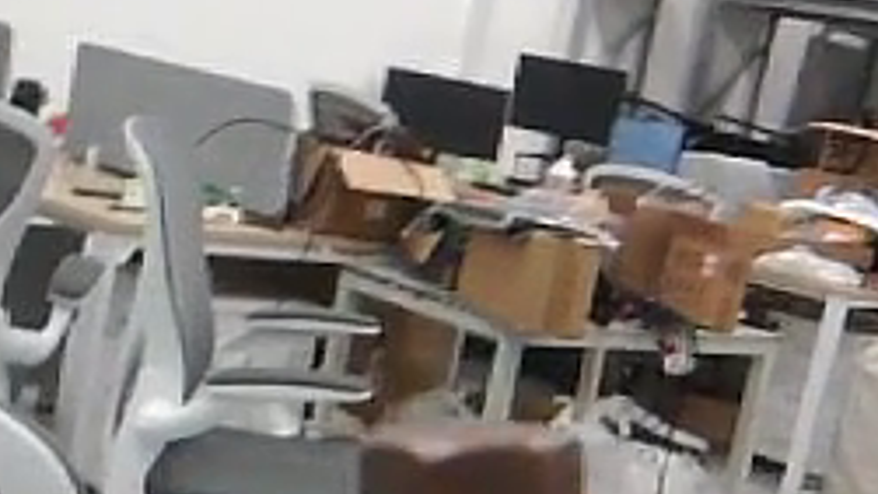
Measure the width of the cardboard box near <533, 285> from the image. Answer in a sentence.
The width across the cardboard box near <533, 285> works out to 0.28 m.

